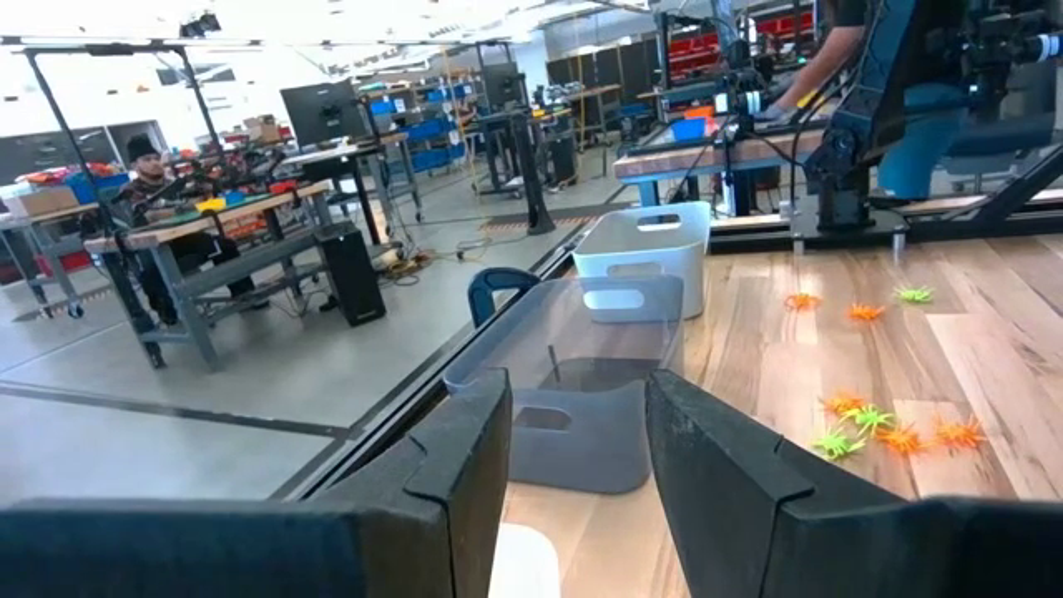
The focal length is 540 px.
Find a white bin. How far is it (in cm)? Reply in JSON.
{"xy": [643, 235], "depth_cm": 71.5}
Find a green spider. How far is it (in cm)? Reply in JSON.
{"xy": [914, 296], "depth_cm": 50.8}
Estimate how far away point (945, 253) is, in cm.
58.6
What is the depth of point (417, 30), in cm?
485.3
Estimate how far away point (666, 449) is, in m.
0.092
